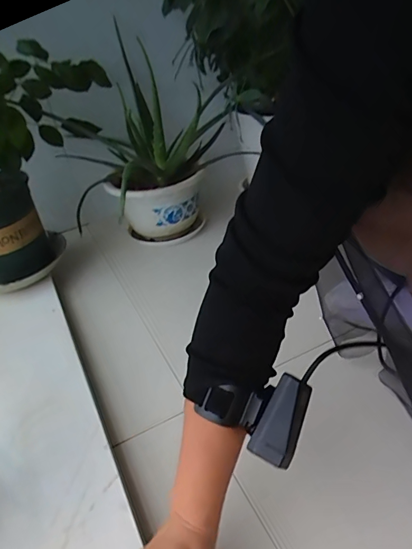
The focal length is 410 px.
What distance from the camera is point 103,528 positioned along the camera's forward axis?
407 mm

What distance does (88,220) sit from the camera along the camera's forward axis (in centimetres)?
92.5

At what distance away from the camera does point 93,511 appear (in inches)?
16.45

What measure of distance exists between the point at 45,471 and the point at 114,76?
66.6 cm

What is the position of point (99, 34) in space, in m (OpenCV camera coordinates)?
(-0.186, -0.416, 0.716)

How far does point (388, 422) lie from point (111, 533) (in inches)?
13.76

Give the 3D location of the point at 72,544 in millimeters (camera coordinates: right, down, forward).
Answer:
(-128, 260, 397)

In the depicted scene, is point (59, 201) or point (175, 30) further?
point (59, 201)

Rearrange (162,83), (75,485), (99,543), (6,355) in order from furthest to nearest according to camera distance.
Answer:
1. (162,83)
2. (6,355)
3. (75,485)
4. (99,543)

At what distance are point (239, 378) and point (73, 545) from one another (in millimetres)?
242

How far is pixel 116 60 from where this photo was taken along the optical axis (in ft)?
2.552

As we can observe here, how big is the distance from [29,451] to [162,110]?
0.600 metres

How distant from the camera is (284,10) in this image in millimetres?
673

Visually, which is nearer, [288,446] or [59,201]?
[288,446]

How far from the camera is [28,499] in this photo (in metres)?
0.442

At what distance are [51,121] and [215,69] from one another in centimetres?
32.3

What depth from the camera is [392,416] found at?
20.73 inches

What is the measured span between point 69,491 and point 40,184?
21.18 inches

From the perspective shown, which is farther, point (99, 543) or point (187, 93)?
point (187, 93)

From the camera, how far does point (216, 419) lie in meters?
0.335

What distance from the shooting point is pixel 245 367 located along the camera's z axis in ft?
1.111

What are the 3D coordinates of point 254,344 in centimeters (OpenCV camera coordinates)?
(4.1, 5.8, 34.2)

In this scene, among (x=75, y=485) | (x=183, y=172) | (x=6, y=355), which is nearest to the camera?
(x=75, y=485)
